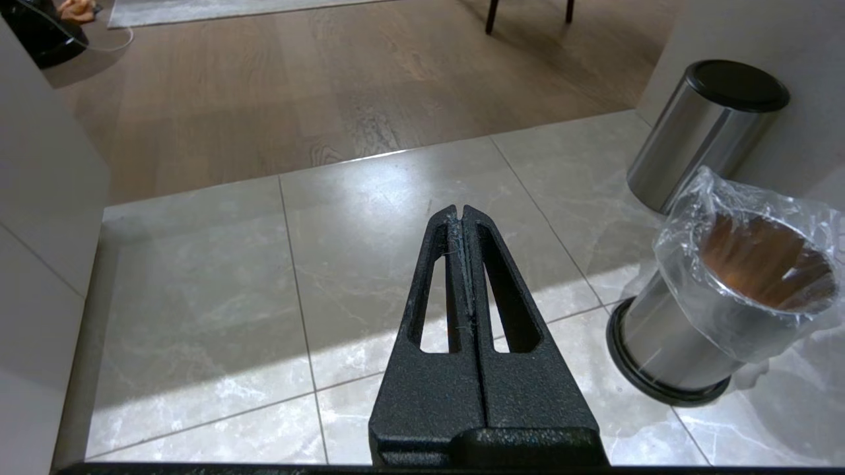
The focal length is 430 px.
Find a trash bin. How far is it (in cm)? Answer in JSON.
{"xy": [729, 97], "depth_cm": 86.9}
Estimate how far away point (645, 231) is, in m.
1.049
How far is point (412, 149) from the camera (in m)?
1.250
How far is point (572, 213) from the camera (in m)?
1.090
